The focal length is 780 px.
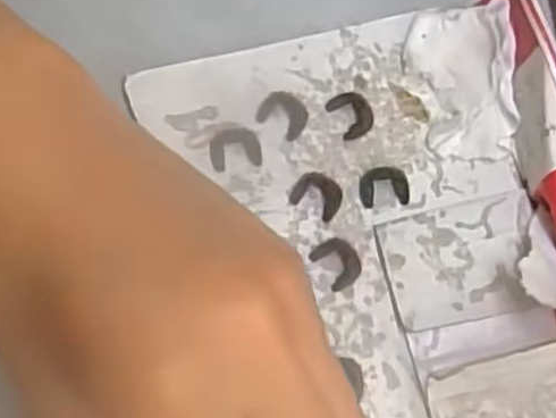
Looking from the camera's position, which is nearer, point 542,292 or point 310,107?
point 542,292

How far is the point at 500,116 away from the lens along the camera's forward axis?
251mm

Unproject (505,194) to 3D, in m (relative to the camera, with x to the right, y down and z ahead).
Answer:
(0.075, -0.005, 0.250)

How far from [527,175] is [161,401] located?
14.6cm

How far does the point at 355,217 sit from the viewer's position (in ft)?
0.825

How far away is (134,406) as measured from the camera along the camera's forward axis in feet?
0.510

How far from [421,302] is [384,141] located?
55 millimetres

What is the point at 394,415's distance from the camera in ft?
0.778

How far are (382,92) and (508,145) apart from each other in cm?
4.6

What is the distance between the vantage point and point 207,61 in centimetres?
26.3

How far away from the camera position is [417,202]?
252 millimetres

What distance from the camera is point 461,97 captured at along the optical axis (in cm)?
25.7

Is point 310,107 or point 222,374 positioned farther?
point 310,107

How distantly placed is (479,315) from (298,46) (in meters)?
0.108

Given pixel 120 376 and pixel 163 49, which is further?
pixel 163 49

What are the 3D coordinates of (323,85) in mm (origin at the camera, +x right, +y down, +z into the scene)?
(16, -42, 262)

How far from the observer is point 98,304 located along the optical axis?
0.163 meters

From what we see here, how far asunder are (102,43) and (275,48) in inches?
2.25

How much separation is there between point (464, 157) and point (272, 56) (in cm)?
7.3

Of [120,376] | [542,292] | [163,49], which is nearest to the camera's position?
[120,376]

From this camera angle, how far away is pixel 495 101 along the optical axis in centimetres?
25.2

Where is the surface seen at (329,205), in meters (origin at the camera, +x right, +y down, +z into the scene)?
(0.017, -0.001, 0.252)

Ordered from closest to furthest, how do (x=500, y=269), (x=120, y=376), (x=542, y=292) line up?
(x=120, y=376)
(x=542, y=292)
(x=500, y=269)
